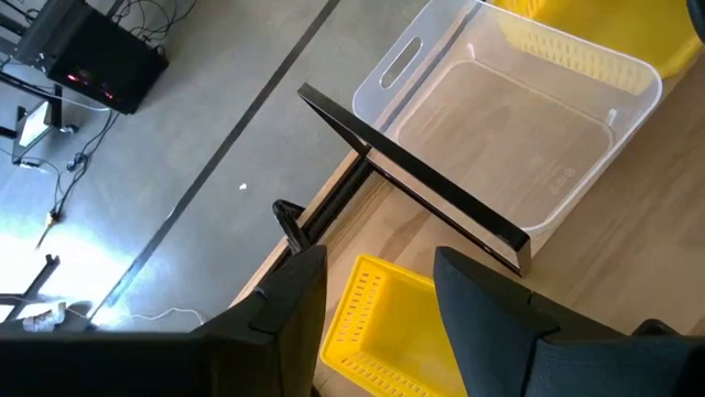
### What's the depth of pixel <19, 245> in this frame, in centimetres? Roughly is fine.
274

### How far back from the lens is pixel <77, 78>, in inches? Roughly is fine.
88

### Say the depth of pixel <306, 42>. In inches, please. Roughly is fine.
75

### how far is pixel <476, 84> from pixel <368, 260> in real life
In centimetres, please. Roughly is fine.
22

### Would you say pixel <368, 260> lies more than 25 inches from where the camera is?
no

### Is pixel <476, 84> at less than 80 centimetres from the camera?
yes

